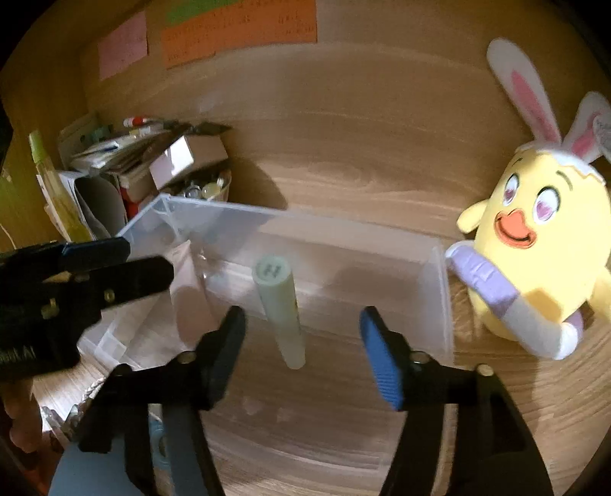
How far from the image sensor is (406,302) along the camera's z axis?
19.5cm

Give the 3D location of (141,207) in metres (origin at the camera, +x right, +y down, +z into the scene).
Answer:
(-0.202, -0.059, 0.246)

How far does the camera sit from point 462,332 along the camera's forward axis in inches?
6.76

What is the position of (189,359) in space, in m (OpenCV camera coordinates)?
(-0.040, 0.038, 0.073)

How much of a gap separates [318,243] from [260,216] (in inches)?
1.99

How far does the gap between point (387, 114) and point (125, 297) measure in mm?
252

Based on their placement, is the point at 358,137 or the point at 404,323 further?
the point at 358,137

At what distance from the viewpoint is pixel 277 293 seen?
0.086 meters

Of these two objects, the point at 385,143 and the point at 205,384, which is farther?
the point at 385,143

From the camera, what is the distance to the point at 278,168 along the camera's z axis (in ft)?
0.900

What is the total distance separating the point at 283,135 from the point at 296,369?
9.27 inches

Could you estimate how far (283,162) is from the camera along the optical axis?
267 millimetres

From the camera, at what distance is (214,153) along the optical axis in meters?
0.250

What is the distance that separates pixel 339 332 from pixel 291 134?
0.688ft

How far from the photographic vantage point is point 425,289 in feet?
0.504

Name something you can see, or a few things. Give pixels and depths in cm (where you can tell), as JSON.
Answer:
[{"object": "green tube", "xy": [281, 305], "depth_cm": 9.2}, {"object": "plush chick", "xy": [535, 244]}]

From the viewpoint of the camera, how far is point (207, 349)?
0.080m

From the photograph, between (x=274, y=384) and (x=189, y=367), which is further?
(x=274, y=384)
